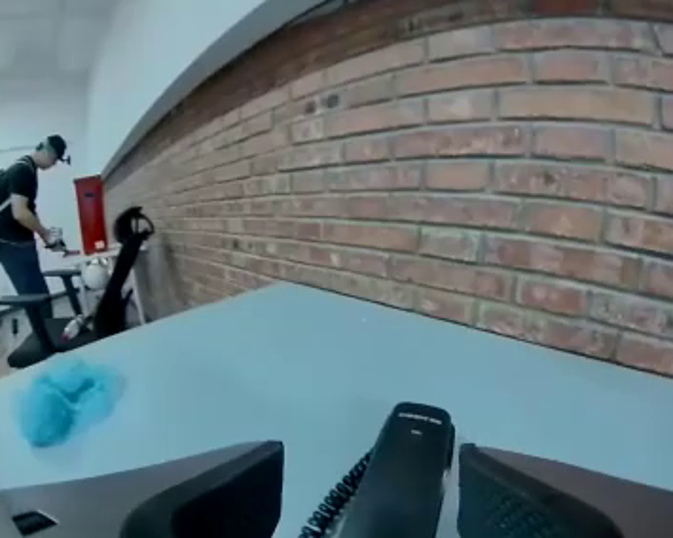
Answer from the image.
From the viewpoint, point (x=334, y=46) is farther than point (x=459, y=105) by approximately 5.7 inches.
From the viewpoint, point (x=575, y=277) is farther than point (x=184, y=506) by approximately 11.9 inches.
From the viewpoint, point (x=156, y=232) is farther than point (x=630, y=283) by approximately 54.2 inches.
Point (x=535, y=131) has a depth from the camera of 14.0 inches.
